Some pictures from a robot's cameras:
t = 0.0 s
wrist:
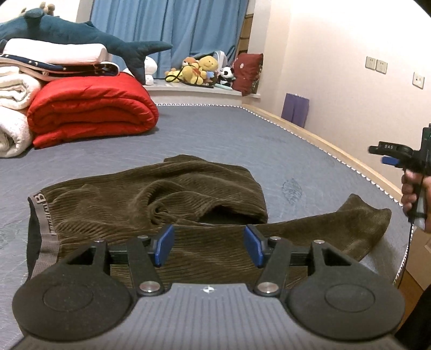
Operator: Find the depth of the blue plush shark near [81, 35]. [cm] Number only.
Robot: 61.3
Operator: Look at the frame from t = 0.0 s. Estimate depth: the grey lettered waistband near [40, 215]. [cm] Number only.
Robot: 31.1
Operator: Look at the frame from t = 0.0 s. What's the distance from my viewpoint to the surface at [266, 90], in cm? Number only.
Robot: 164.2
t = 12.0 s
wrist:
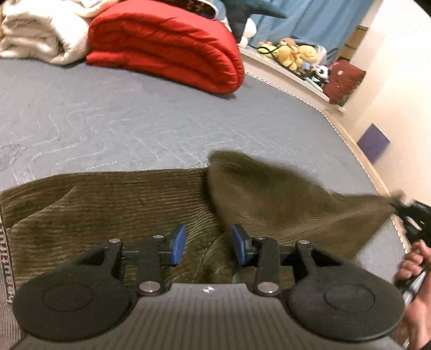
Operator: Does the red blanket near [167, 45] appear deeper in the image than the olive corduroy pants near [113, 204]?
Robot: yes
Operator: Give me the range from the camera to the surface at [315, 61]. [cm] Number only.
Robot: 119.3
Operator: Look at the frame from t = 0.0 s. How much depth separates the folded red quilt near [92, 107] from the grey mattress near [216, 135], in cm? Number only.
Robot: 29.6
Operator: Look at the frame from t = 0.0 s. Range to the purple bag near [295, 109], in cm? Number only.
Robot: 139.6
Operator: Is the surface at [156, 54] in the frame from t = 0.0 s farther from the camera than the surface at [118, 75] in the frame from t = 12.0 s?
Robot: yes
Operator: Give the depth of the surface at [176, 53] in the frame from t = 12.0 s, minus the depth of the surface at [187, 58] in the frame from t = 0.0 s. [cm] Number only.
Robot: -109.5
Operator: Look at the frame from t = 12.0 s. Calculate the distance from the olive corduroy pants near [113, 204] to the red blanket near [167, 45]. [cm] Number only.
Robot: 54.6
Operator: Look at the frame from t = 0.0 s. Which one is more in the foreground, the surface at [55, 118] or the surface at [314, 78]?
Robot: surface at [55, 118]
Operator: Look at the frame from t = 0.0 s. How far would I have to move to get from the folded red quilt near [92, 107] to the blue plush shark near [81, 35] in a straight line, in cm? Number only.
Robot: 44.3
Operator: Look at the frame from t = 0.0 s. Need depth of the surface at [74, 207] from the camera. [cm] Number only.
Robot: 37.7
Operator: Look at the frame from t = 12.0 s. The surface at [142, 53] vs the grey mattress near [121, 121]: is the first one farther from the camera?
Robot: yes
